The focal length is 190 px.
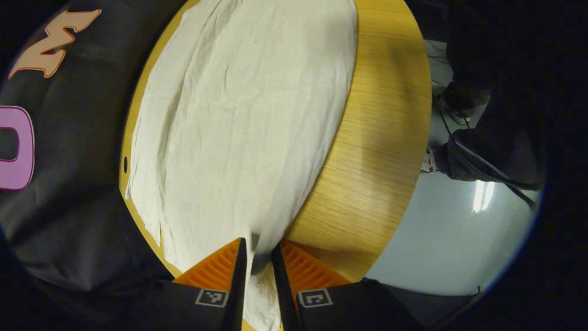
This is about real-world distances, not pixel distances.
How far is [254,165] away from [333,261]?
106 millimetres

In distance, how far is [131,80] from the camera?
404 mm

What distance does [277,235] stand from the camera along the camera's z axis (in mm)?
129

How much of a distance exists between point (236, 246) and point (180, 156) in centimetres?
16.1

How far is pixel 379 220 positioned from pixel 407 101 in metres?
0.087

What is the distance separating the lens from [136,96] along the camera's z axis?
0.403 meters

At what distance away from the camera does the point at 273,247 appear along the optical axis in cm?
12.7

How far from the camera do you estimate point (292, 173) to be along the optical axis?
0.435ft

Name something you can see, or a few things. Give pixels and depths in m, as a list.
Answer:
- light wooden table (381, 124): 0.109 m

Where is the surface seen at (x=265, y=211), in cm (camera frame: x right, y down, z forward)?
(-2.2, 4.2, 14.3)

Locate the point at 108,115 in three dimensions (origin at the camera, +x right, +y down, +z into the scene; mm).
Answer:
(-597, -190, 364)

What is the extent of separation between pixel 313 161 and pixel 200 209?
14.4 cm

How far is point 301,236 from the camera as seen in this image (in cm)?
13.2

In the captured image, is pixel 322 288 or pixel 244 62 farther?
pixel 244 62

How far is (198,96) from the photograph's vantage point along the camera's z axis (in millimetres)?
196

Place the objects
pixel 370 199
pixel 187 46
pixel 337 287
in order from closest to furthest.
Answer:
1. pixel 337 287
2. pixel 370 199
3. pixel 187 46

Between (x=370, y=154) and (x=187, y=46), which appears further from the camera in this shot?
(x=187, y=46)

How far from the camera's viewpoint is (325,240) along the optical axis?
0.406ft
